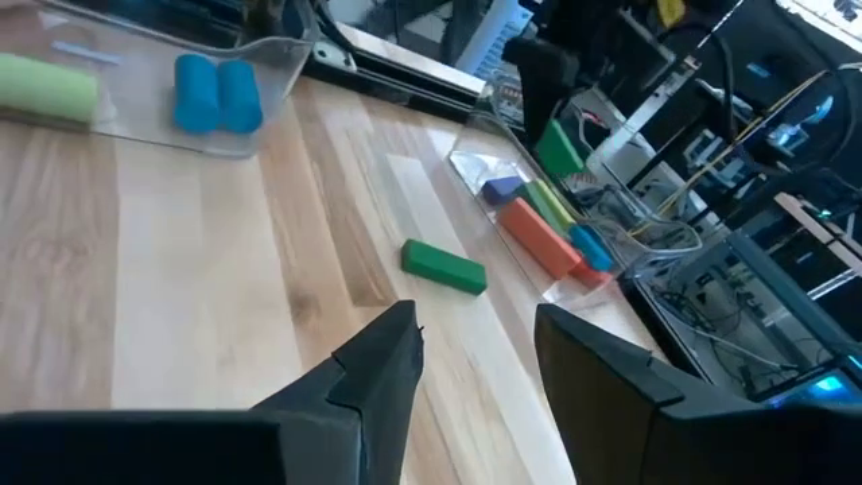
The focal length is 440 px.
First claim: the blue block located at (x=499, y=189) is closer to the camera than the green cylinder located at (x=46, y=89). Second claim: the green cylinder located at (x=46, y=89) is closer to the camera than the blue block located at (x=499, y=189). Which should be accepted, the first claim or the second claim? the second claim
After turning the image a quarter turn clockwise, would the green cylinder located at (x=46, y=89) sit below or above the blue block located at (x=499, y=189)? above
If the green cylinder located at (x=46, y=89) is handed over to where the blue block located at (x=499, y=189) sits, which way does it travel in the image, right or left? right
